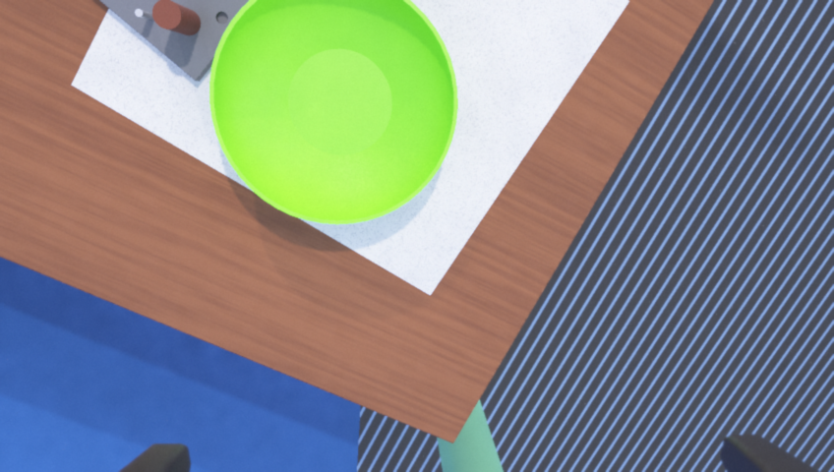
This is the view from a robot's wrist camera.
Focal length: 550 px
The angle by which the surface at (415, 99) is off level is 37°.
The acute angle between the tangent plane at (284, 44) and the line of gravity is 53°.
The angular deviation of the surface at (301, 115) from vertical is 90°.
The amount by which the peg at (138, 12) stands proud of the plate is 1 inch.
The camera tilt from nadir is 15°.
